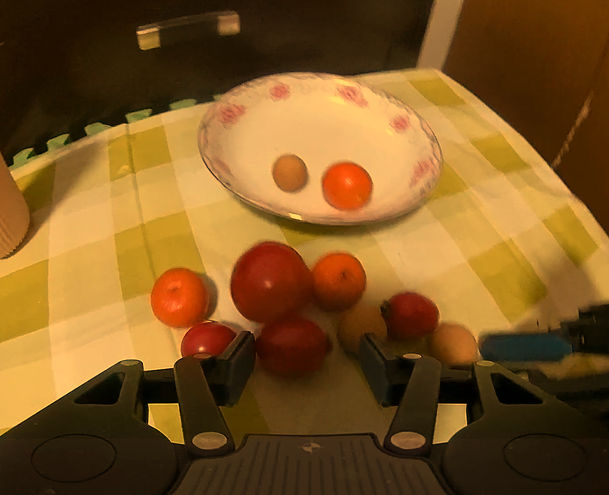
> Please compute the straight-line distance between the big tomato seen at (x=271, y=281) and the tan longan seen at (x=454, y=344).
approx. 103 millimetres
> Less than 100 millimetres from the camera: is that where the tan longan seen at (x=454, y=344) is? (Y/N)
N
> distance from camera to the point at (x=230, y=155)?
approx. 240 millimetres
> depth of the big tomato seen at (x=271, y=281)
approx. 161 millimetres
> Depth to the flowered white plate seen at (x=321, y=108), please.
approx. 292 millimetres
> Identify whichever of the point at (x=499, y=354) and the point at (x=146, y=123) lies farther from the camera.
the point at (x=146, y=123)
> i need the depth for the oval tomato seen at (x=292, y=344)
approx. 147 millimetres
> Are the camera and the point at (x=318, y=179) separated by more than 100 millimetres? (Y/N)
Y
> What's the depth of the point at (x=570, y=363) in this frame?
approx. 174 millimetres
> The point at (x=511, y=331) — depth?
approx. 192 millimetres
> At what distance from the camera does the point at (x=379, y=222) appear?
approx. 234 millimetres
